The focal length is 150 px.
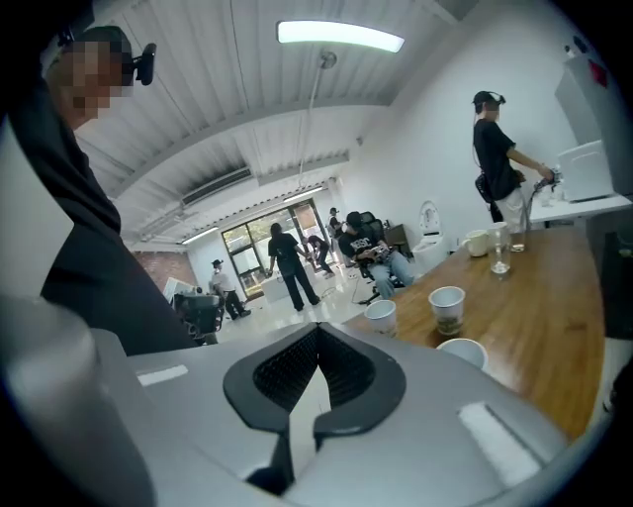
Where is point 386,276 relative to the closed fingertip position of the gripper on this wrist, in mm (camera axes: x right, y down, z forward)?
(645, 198, 1218)

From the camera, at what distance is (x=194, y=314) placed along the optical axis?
10.57 inches

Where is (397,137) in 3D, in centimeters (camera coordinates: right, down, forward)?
(131.7, -189.6, 197.9)

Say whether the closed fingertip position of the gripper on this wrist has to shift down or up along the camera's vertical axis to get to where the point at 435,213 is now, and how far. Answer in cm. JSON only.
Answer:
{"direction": "up", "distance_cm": 59.7}

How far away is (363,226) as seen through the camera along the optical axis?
1.693 meters

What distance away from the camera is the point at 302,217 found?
15.352ft

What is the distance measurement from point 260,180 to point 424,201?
3327mm

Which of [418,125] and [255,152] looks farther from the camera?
[255,152]

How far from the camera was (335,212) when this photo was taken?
13.946 ft

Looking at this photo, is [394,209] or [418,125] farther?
[394,209]

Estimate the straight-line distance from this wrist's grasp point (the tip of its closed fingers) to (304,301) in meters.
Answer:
3.036

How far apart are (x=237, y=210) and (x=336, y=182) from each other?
3.360 metres

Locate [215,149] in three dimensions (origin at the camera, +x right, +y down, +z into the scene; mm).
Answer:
(-1562, -1528, 1730)

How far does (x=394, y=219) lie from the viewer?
2944 millimetres

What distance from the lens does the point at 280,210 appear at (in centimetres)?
466.2

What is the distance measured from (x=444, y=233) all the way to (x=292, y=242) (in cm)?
245.4

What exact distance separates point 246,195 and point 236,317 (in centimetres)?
323.5

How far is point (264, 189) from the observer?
3.862 meters

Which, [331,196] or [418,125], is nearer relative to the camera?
[418,125]

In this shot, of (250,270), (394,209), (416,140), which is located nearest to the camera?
(416,140)

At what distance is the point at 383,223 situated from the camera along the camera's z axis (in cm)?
336.1

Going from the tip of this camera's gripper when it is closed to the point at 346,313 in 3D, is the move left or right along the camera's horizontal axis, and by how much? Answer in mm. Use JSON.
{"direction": "right", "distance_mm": 386}

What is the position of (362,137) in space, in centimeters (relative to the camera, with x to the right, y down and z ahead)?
(95.7, -246.5, 273.2)

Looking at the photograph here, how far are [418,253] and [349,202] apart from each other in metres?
3.063

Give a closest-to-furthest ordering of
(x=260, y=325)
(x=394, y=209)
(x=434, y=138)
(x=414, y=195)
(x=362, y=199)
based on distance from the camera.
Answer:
(x=434, y=138), (x=414, y=195), (x=260, y=325), (x=394, y=209), (x=362, y=199)

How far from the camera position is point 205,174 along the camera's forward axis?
2136 mm

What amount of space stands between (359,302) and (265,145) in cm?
297.9
